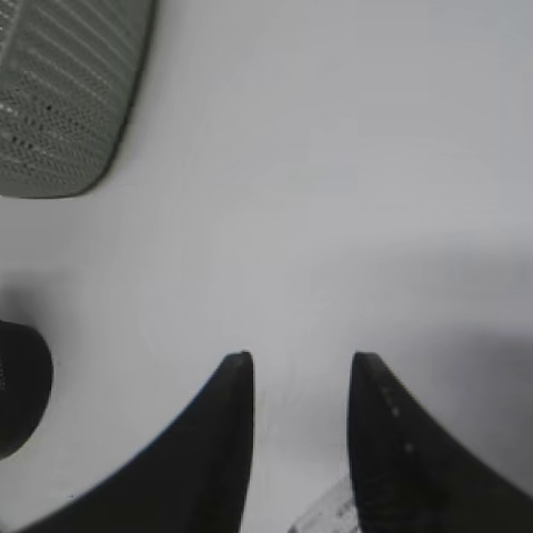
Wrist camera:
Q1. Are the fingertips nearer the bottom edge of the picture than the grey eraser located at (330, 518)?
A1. No

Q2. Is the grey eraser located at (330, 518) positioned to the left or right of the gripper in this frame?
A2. Right

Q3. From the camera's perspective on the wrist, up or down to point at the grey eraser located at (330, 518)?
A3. Down

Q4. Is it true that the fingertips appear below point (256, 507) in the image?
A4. No

